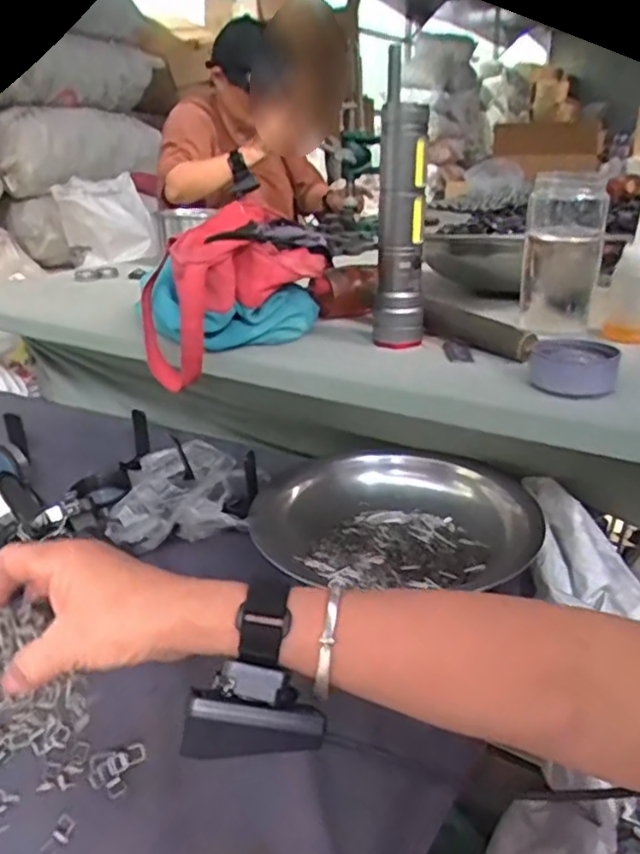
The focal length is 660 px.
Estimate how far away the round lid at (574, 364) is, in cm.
54.0
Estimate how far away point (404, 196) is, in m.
0.598
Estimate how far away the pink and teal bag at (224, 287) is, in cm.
66.8
